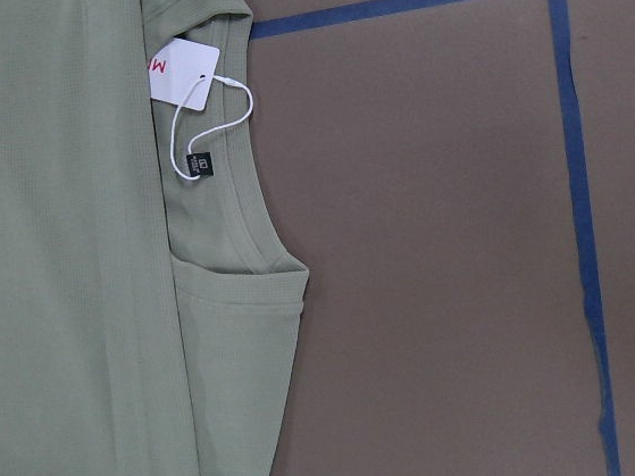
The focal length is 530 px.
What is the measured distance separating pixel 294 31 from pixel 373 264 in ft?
0.49

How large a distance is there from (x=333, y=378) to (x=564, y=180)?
17.7 centimetres

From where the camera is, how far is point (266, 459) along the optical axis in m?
0.32

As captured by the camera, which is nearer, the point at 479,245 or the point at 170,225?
the point at 479,245

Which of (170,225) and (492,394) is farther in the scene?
(170,225)

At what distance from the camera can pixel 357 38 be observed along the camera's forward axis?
31.0cm

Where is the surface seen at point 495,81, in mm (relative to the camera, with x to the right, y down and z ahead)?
(103, -90, 298)

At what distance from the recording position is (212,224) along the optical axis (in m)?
0.33

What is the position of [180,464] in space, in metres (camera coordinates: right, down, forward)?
(-0.085, 0.140, 0.332)

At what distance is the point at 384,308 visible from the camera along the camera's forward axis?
0.31 meters

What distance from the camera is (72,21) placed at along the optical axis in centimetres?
33.8

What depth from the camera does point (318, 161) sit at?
1.040 feet

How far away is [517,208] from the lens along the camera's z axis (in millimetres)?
299

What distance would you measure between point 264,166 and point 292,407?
0.488 ft

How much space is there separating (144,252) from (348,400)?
15.6 centimetres

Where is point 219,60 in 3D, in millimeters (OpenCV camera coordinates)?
(-60, -110, 323)

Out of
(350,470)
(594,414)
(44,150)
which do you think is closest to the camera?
(594,414)

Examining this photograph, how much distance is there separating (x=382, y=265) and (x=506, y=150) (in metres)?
0.10

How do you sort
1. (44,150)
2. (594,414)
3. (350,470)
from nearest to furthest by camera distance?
1. (594,414)
2. (350,470)
3. (44,150)

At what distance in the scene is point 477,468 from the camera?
307 mm

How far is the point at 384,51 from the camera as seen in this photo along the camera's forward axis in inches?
12.13

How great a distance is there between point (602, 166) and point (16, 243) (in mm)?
366
